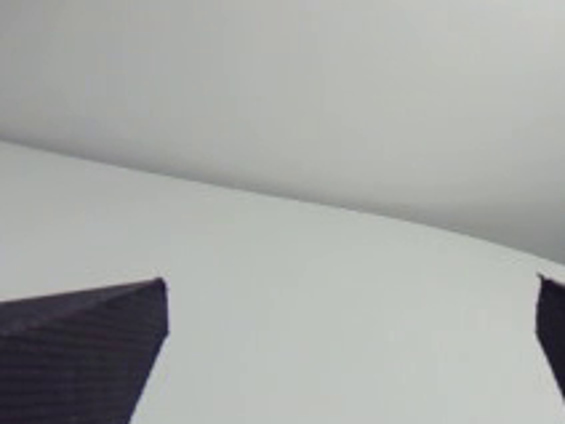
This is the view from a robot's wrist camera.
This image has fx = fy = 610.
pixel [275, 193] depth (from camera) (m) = 0.819
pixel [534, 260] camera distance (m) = 0.724
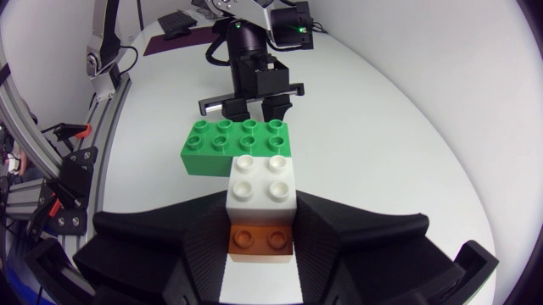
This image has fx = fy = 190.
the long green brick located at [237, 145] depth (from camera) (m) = 0.112
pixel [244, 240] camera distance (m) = 0.088
